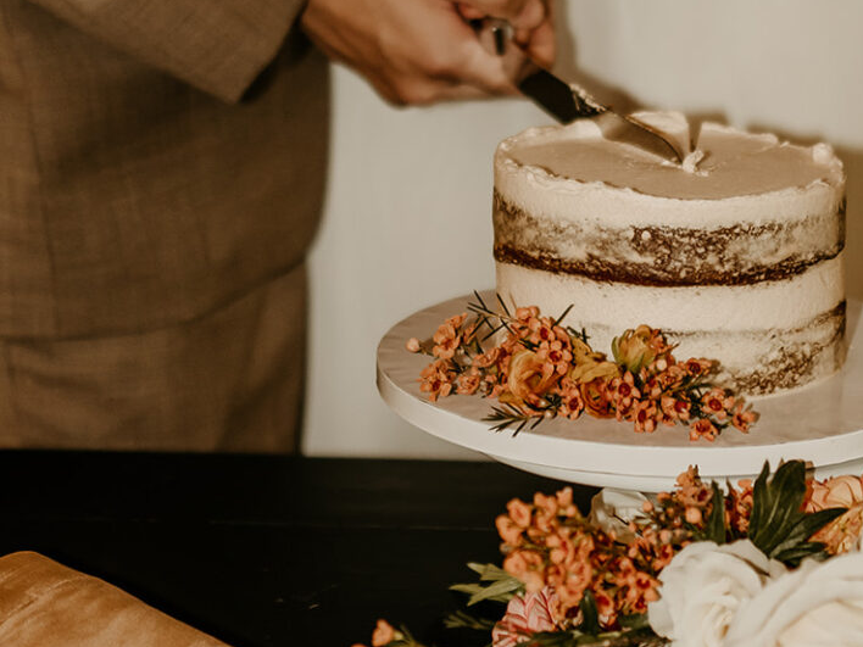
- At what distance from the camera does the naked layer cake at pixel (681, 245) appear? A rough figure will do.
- Maybe 116 cm.
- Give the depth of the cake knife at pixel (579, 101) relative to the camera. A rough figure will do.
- It's about 135 cm away.
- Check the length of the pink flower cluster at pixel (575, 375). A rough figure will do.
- Estimated 15 cm.
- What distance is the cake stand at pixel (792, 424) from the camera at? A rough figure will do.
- 115 cm or so.
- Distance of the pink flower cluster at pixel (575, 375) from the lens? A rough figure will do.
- 115 cm or so.
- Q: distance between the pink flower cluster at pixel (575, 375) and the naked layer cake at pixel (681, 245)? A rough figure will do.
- ~8 cm
